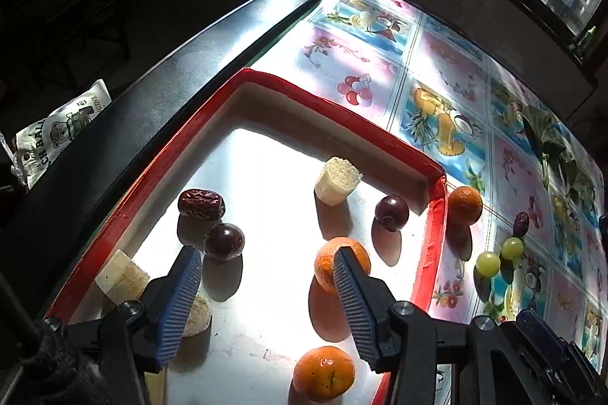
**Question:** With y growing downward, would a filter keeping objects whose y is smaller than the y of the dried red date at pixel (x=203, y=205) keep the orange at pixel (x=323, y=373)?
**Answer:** no

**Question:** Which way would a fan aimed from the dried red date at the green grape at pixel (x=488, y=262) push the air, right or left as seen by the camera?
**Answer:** right

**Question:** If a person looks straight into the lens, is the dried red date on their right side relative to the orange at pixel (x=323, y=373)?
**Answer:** yes

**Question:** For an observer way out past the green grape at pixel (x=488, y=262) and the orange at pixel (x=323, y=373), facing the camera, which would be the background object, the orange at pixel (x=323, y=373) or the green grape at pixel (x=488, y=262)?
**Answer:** the orange

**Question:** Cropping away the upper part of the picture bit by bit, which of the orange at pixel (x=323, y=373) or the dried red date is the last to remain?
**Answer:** the orange

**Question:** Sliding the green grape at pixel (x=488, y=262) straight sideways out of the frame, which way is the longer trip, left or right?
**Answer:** left

